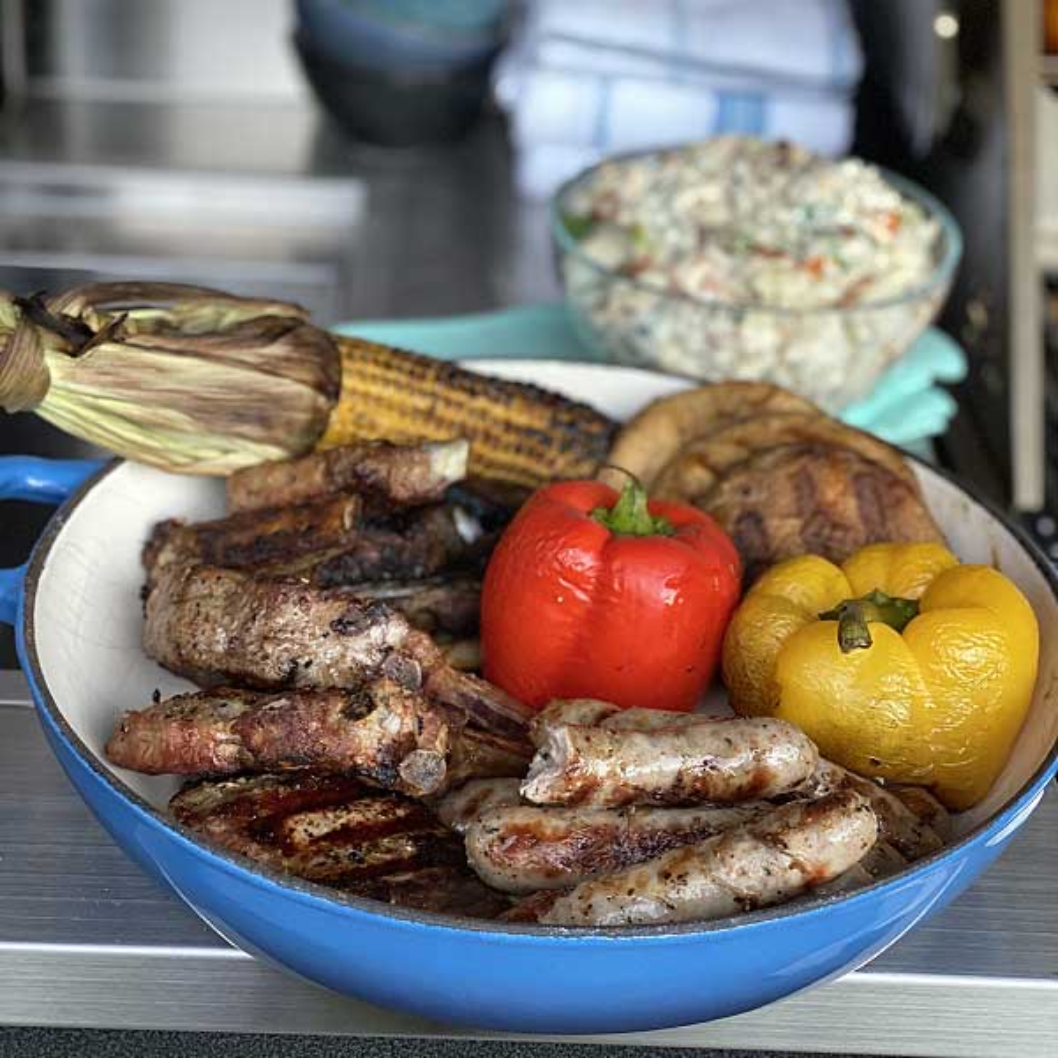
> what depth is the glass bowl at x=752, y=328 at
Answer in centimeters. Reply in plain English.
The camera sees the glass bowl at x=752, y=328 at a depth of 104.7 cm.
> Depth reading at the lamb cutlet at x=314, y=737, in centimeters? Reply in plain English.
The lamb cutlet at x=314, y=737 appears at a camera distance of 74.6 cm.
> Point x=572, y=425 or the yellow bell pepper at x=889, y=663, farther from camera? Reply in plain English.
As for point x=572, y=425 and the yellow bell pepper at x=889, y=663, the farther away is point x=572, y=425.
> Which one is more distant from the lens: point x=759, y=836 or point x=575, y=154? Reply in plain English.
Depth comparison of point x=759, y=836 and point x=575, y=154: the farther is point x=575, y=154.
> Say whether the browned sausage link at x=722, y=871 sits closer to the lens than point x=935, y=103 does. True or false?
True.
> Checking: how far is the glass bowl at x=752, y=328 from the yellow bell pepper at x=889, y=663, in centimeters? Reply in plain English.
The distance from the glass bowl at x=752, y=328 to the yellow bell pepper at x=889, y=663 is 29.8 cm.
> Could you work out the distance between the browned sausage link at x=722, y=871 and the lamb cutlet at x=314, y=737, in centimeters? Reply in plain English.
Taking depth into account, the browned sausage link at x=722, y=871 and the lamb cutlet at x=314, y=737 are 13.0 cm apart.
